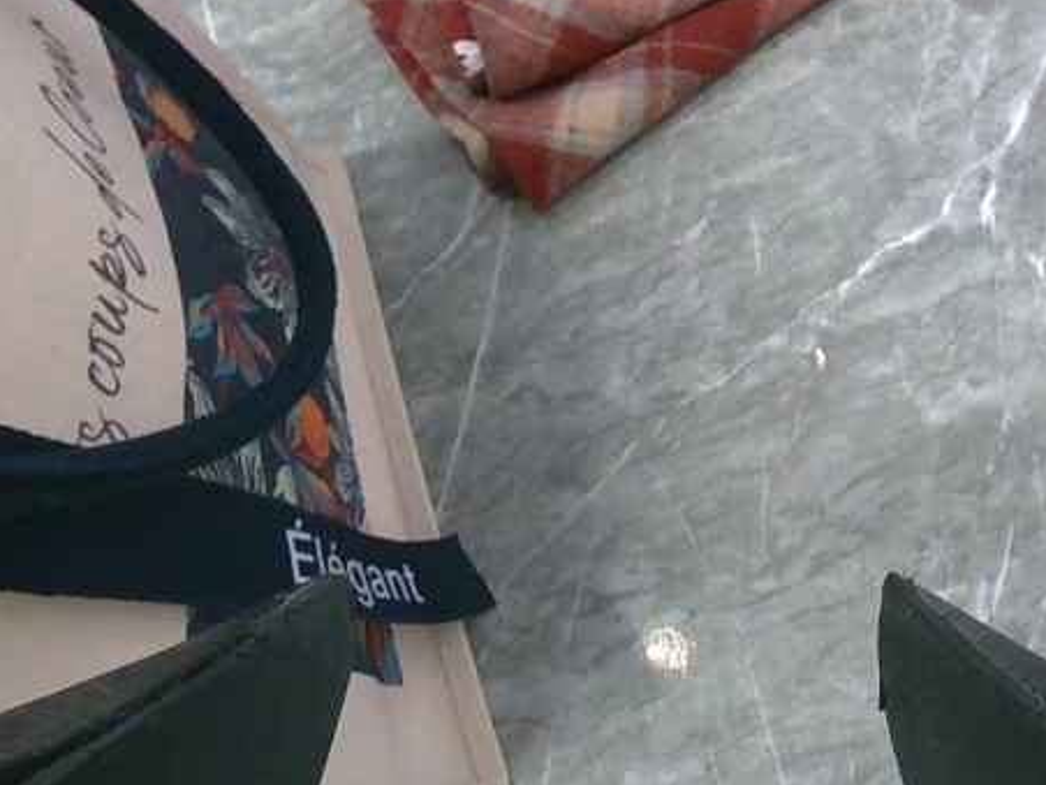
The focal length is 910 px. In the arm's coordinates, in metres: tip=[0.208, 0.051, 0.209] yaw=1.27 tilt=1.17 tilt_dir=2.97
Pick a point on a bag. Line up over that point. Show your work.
Bag: at (128, 267)
Going straight down, the gripper lands at: (798, 680)
Offset right in the picture ≈ -0.161 m
Offset up in the picture ≈ 0.108 m
Picture right, in the arm's axes = (cos(yaw), sin(yaw)) = (cos(1.27), sin(1.27)) = (0.296, 0.955)
Picture up, in the arm's axes = (-sin(yaw), cos(yaw)) = (-0.955, 0.296)
Move = offset right * picture right + offset up * picture up = -0.161 * (0.296, 0.955) + 0.108 * (-0.955, 0.296) = (-0.151, -0.122) m
New position = tip + move = (0.208, 0.051) + (-0.151, -0.122) = (0.057, -0.071) m
Distance to move = sqrt((-0.151)^2 + (-0.122)^2) = 0.194 m
Lined up before the move (within 0.02 m)? 0.194 >= 0.02, so no
